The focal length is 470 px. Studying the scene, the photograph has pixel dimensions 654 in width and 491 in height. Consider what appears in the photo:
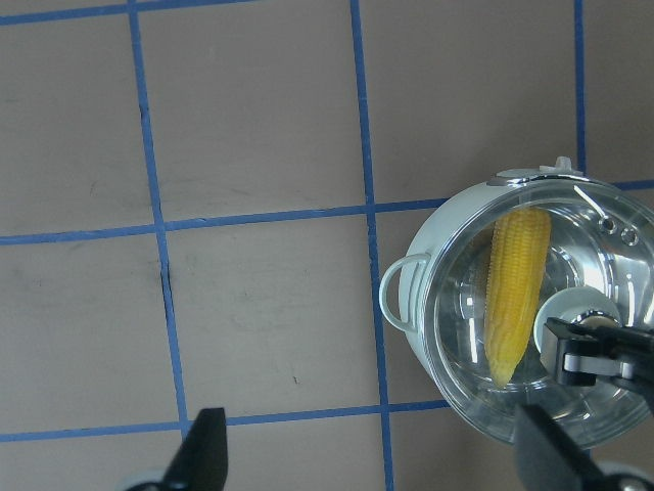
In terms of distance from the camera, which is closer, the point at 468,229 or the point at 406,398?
the point at 468,229

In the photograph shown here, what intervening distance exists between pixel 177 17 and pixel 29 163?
23.2cm

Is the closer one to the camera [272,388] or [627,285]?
[627,285]

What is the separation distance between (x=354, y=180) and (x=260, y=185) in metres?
0.106

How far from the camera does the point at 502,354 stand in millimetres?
470

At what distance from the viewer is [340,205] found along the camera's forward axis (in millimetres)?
536

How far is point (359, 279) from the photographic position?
546 millimetres

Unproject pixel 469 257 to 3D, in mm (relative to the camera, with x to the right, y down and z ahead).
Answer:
(143, 13, 488)

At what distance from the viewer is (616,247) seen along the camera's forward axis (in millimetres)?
453

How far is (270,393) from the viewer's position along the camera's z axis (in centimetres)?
56.2

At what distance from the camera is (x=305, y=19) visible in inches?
20.13

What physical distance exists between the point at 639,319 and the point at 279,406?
39.3cm

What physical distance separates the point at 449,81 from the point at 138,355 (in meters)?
0.474

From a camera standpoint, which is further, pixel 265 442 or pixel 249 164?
pixel 265 442

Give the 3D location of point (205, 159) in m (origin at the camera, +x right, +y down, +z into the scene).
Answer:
(-0.140, -0.096, 0.528)

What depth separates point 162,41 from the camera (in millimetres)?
513

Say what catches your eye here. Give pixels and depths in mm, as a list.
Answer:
- pot [429, 265]: 413 mm

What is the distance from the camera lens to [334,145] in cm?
52.8
